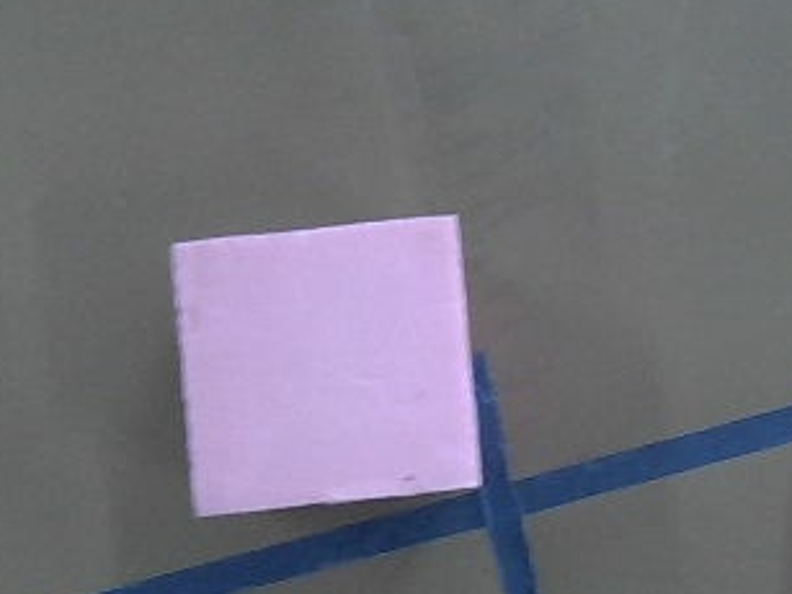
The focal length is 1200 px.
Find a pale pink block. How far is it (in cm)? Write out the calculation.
Location: (328, 370)
Opposite edges: (184, 379), (469, 351)
Apparent size = sqrt((469 - 184)^2 + (379 - 351)^2) = 286 px
True size: about 6.2 cm
Depth = focal length * true size / apparent size = 1200 * 6.2 / 286 = 26.0 cm
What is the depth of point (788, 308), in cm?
33.0
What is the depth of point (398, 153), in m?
0.32
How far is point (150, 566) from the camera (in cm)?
31.6
